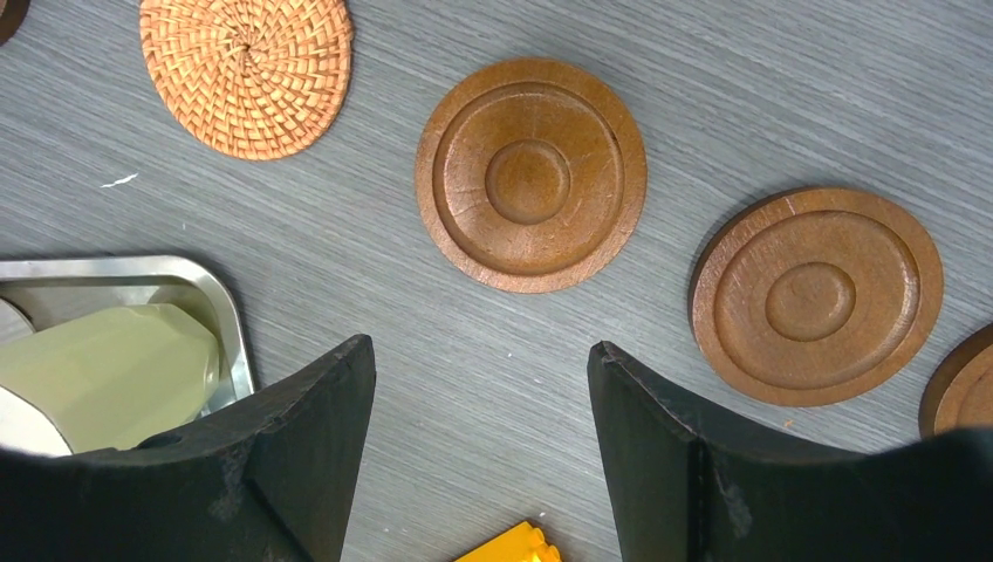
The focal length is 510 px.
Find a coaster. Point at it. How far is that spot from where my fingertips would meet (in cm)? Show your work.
Where the fingertips would meet: pixel (480, 349), depth ≈ 14.9 cm
Coaster: pixel (532, 169), depth ≈ 24.2 cm
Ahead = object depth − fingertip depth = 24.2 − 14.9 = 9.3 cm
Right of the fingertips ≈ 2.3 cm
Down from the fingertips ≈ -7.4 cm
Distance = √(ahead² + right² + down²) = √(9.3² + 2.3² + (-7.4)²) = 12.1 cm
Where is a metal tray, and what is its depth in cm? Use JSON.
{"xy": [60, 289], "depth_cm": 30.1}
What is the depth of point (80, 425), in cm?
19.8
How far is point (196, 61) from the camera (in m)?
0.25
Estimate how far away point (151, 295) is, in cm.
29.3
